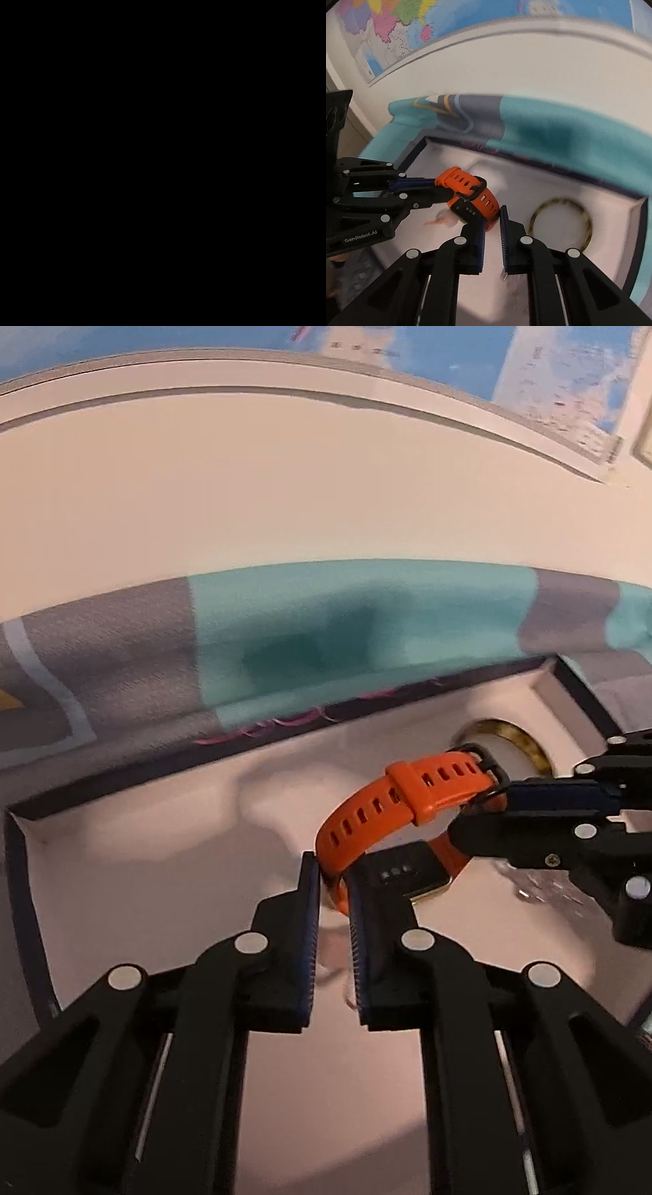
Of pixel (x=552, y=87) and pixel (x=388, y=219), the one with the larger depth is pixel (x=552, y=87).
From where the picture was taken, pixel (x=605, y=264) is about 0.087 m away.
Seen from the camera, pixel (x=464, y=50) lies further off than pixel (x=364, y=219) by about 0.105 m.
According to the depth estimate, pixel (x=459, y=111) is 0.262 m from the camera.
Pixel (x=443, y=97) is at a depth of 0.269 m.
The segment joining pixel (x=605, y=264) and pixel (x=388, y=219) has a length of 0.186 m.
